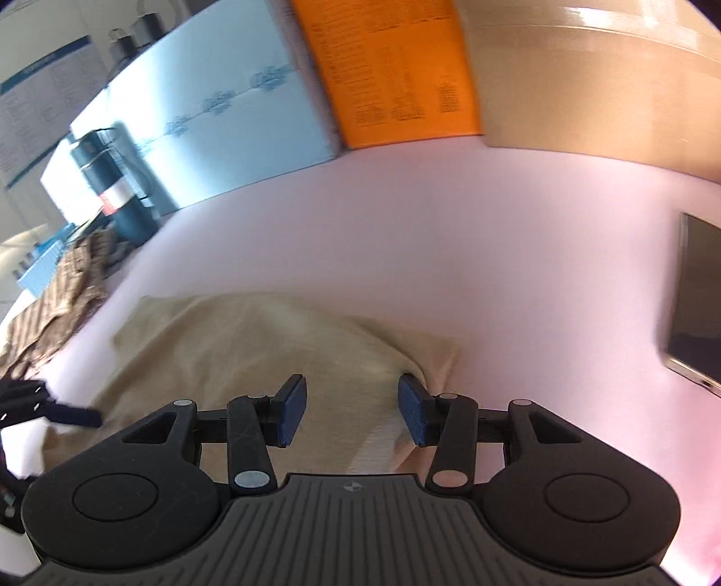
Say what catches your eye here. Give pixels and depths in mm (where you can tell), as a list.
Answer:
- garment (252, 342): 208 mm
- dark flat phone (694, 306)
- flask (112, 180): 414 mm

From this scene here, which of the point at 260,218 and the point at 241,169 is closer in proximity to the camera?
the point at 260,218

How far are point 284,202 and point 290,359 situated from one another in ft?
0.846

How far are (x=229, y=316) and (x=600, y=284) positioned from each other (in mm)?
253

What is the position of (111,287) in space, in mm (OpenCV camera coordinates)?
(-357, -19, 419)

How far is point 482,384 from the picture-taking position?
0.517ft

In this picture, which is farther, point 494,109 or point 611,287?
point 494,109

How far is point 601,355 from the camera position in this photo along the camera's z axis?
5.53 inches

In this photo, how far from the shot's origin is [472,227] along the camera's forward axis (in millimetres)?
243

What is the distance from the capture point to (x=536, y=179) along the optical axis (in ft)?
0.857

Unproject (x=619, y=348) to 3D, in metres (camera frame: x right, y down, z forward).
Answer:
(0.146, 0.026, 0.138)

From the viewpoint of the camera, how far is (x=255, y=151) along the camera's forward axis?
0.432 meters

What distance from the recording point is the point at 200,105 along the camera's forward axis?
38.1 cm

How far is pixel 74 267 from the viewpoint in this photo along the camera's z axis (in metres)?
0.414

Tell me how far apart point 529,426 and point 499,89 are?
32.6 cm

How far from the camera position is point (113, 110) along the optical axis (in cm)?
38.8

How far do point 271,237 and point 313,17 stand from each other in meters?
0.283

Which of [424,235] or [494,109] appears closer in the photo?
[424,235]
